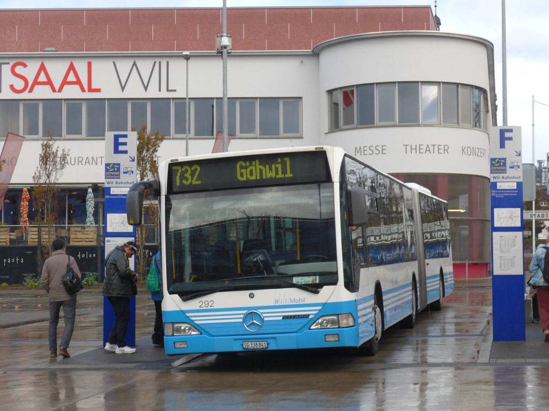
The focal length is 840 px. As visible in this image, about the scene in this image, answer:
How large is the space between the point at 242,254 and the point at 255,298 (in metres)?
0.60

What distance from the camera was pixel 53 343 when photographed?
13.4 metres

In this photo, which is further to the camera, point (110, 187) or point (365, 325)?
point (110, 187)

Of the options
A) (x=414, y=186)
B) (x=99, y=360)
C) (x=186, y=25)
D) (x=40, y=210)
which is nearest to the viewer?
(x=99, y=360)

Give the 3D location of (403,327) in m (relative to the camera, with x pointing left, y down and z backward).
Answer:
(-2.58, 2.44, -16.80)

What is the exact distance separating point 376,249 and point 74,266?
4777 mm

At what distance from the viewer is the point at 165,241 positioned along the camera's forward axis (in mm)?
11062

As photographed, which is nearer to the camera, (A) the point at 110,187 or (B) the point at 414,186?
(A) the point at 110,187

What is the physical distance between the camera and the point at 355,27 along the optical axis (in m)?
47.4

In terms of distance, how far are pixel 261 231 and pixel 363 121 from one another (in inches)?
1027

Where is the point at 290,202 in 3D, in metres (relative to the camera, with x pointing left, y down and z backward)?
(-0.20, -0.04, -10.83)

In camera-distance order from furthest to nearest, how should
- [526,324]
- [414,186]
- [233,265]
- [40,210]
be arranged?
[40,210]
[414,186]
[526,324]
[233,265]

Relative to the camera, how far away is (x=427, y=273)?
62.6ft

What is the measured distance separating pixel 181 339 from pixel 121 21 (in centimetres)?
4058

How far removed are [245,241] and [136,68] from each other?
3082 centimetres

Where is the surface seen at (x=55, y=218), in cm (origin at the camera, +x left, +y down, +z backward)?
(954, 55, -3662)

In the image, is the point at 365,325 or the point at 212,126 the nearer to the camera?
the point at 365,325

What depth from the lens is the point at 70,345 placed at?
49.9 feet

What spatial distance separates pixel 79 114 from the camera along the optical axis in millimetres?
40562

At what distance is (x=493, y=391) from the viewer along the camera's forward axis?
29.5ft

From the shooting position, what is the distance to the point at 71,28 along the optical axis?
48.8 metres

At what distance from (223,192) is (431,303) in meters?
11.4

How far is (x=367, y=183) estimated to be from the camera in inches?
496
